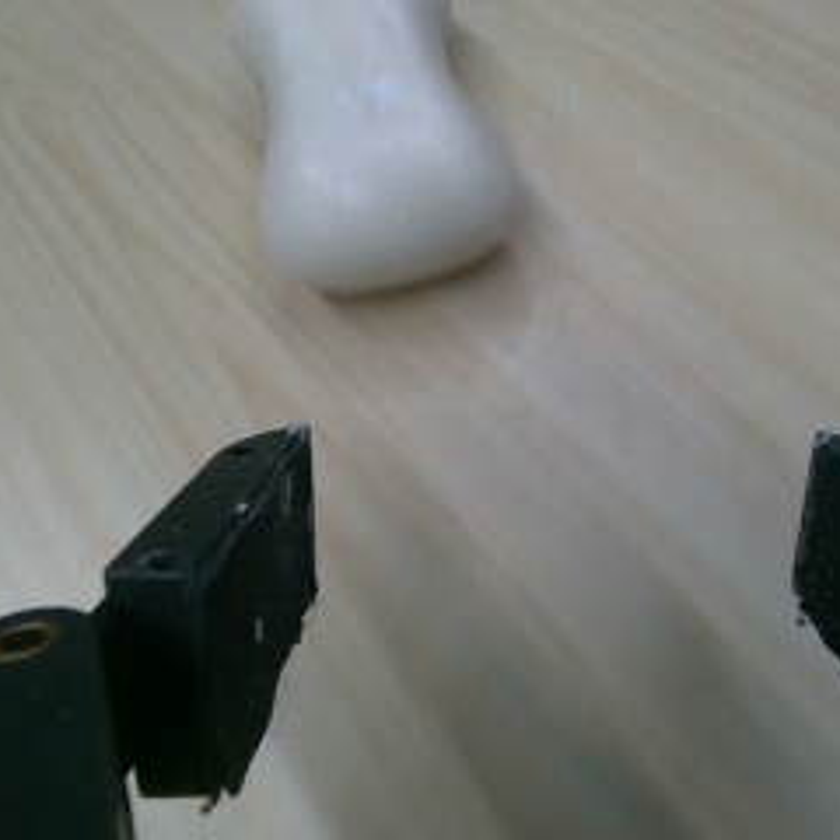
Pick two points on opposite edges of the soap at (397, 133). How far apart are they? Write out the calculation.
Physical size ≈ 4.1 cm
Edge pixels: (268, 151), (483, 122)
Apparent size = √((483 - 268)² + (151 - 122)²) = 217 px
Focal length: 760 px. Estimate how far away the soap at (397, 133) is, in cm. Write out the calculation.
Depth = focal length · physical size / apparent size = 760 · 4.1 / 217 = 14.4 cm
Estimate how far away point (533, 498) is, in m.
0.138
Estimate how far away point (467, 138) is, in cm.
14.2
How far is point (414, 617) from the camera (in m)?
0.130
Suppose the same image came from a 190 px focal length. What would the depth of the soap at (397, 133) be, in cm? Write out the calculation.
Depth = focal length · physical size / apparent size = 190 · 4.1 / 217 = 3.6 cm
